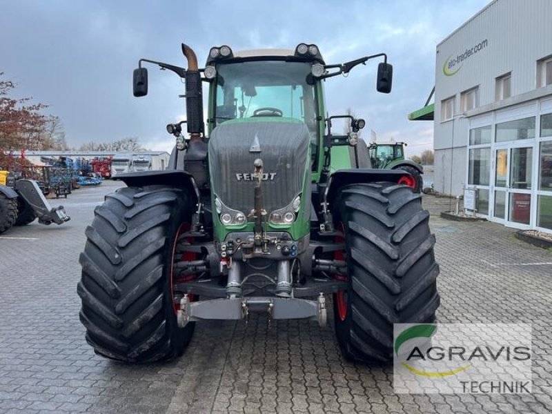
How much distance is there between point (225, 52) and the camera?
4.39 metres

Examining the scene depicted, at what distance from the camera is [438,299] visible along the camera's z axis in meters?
3.33

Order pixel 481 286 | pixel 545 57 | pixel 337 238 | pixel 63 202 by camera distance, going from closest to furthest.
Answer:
pixel 337 238 < pixel 481 286 < pixel 545 57 < pixel 63 202

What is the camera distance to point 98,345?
11.1 ft

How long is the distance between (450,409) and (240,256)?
174 cm

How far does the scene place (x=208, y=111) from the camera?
4.71m

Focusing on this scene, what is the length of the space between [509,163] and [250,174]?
10240 millimetres

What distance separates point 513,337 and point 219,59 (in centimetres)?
388

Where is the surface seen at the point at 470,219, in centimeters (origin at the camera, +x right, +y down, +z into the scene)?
(546, 34, 1279)

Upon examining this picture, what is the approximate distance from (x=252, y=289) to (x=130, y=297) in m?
0.89

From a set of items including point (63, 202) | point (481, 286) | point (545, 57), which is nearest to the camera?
point (481, 286)

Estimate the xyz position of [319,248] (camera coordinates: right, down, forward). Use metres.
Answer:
(0.35, 0.33, 3.62)

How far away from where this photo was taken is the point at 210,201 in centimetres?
429

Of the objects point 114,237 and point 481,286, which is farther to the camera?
point 481,286

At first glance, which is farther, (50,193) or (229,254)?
(50,193)

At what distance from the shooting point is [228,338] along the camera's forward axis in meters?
4.24

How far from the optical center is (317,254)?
3.78 m

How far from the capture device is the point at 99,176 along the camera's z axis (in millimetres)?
44188

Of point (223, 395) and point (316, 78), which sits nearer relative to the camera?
point (223, 395)

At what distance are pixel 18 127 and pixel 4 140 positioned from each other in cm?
112

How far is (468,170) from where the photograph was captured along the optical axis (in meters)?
14.2

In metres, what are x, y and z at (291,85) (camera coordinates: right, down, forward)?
(0.16, -1.22, 4.59)

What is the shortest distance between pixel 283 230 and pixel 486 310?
3028 millimetres
